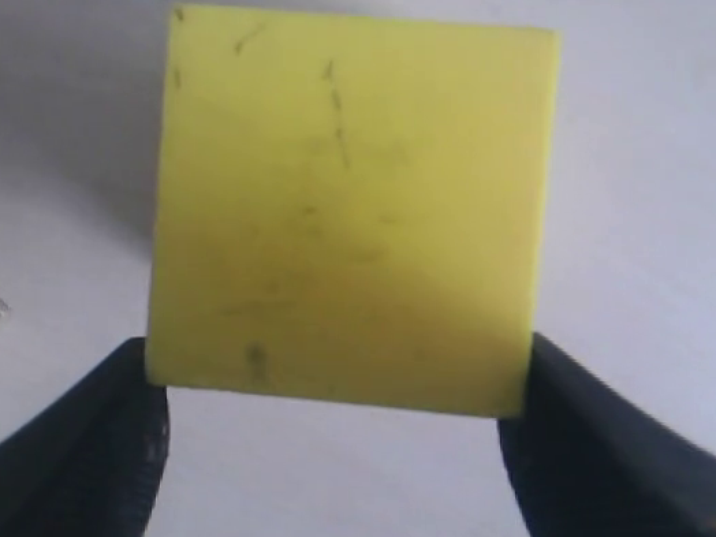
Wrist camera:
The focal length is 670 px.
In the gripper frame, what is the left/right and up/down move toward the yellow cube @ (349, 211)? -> Slide 0.2 centimeters to the right and 3.9 centimeters up.
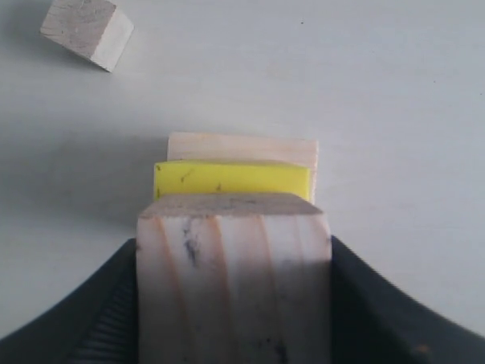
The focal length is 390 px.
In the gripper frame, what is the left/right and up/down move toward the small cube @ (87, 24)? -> Slide 8.6 centimeters to the left and 6.4 centimeters up.
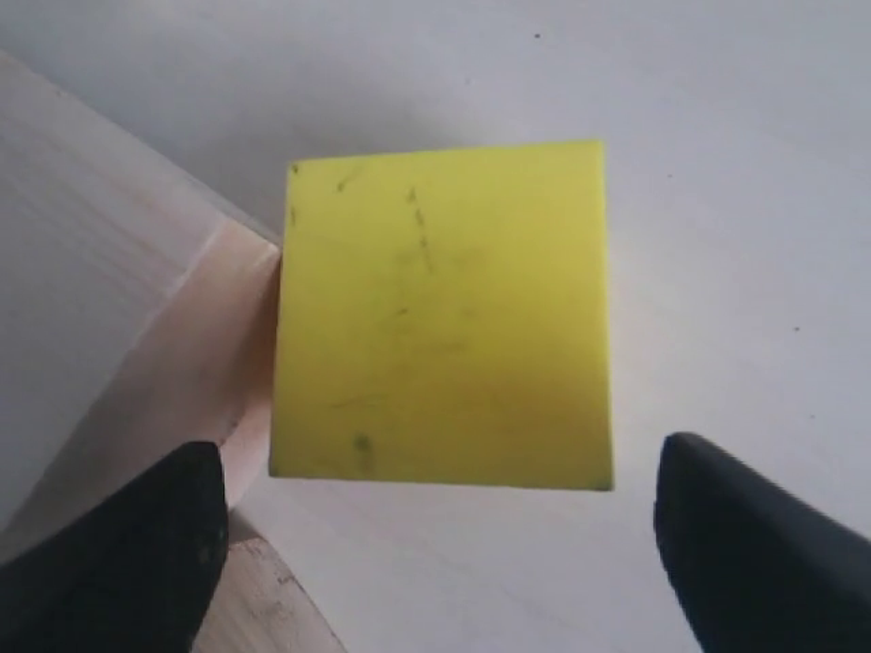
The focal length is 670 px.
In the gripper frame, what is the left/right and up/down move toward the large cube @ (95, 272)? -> Slide 5.8 centimeters to the left and 3.8 centimeters up.
